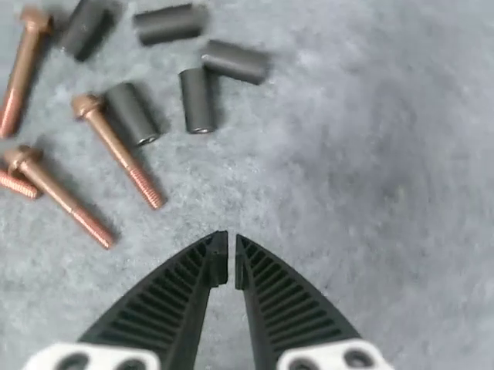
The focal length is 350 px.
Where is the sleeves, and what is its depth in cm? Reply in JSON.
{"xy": [198, 100], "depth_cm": 19.8}
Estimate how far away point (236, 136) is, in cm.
21.3
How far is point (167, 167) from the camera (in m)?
0.21
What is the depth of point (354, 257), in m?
0.22
